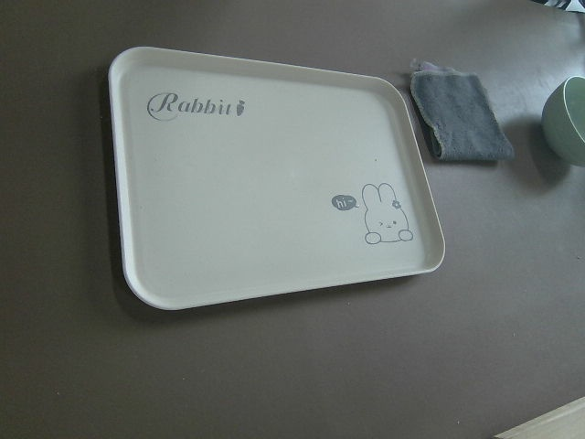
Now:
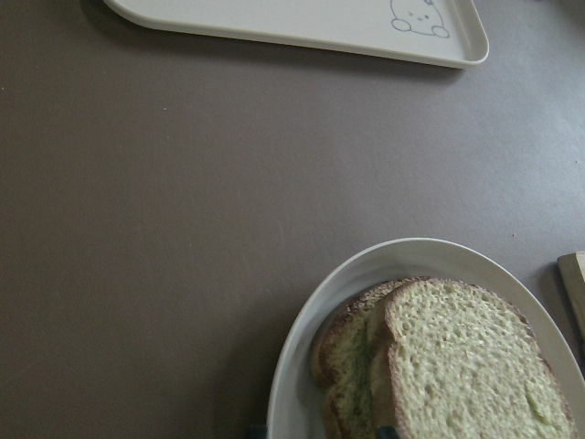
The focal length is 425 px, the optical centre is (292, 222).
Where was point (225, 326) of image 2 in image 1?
out of view
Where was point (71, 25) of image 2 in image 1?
[107, 315]
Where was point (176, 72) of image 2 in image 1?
[191, 340]
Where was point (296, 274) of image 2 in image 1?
out of view
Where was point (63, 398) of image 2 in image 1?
out of view
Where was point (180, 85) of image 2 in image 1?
[194, 352]
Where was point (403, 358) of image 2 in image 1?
out of view
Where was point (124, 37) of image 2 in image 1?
[149, 316]
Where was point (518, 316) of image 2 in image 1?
out of view
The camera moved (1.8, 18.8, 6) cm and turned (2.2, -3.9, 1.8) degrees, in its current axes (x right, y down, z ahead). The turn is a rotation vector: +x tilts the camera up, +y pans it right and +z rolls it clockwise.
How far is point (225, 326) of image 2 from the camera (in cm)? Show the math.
Match in image 1: out of view, so can't triangulate
Estimated depth ≈ 21.0 cm
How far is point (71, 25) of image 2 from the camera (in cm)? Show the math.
Match in image 1: (107, 315)
Lens distortion: small
Without the rotation = (107, 315) rotated by (-2.2, 3.9, -1.8) degrees = (142, 335)
Parallax in y = 335 − 25 = 310 px
Pixels from centre = 335 − 222 = 113 px
Depth = (focal length × move down − pixels from centre × move ahead) / parallax = (425 × 18.8 − 113 × 6) / 310 = (7990 − 678) / 310 = 7312 / 310 = 23.6 cm
